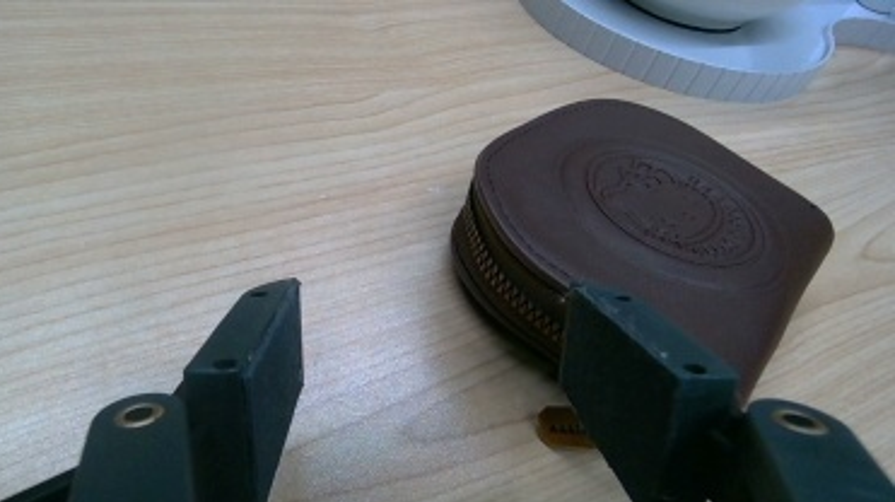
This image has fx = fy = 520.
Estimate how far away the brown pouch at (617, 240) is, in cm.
12.5
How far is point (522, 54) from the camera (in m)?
0.243
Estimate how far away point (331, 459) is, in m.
0.117
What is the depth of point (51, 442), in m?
0.110
